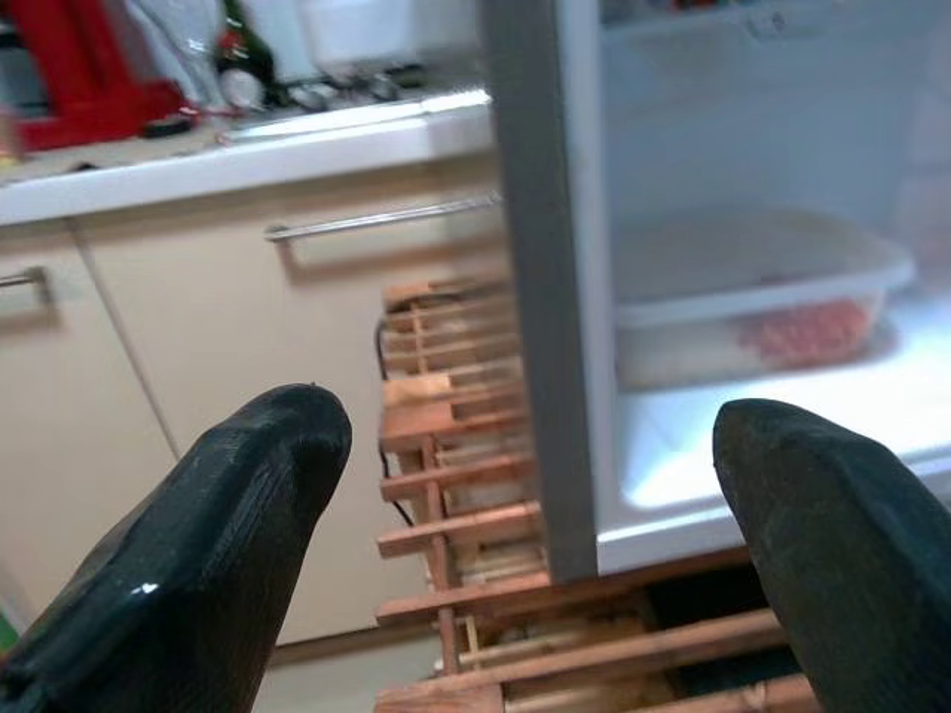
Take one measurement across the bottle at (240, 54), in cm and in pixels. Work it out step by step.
Physical size ≈ 8.6 cm
Opposite edges: (214, 60), (269, 49)
Apparent size = √((269 − 214)² + (60 − 49)²) = 56 px
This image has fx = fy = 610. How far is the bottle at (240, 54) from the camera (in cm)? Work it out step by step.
Distance from the camera = focal length × physical size / apparent size = 610 × 8.6 / 56 = 93.7 cm
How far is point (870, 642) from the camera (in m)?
0.064
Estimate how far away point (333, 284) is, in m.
0.651
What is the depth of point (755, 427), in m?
0.089
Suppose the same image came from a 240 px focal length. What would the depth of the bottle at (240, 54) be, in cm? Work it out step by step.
Distance from the camera = focal length × physical size / apparent size = 240 × 8.6 / 56 = 36.9 cm
